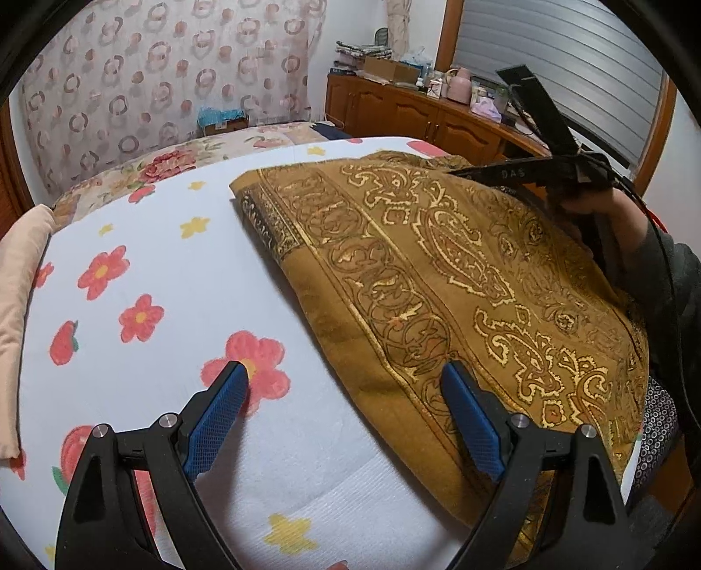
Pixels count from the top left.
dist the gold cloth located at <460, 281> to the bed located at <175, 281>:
0.18m
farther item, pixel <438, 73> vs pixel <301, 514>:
Pixel <438, 73>
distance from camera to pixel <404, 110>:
1.28m
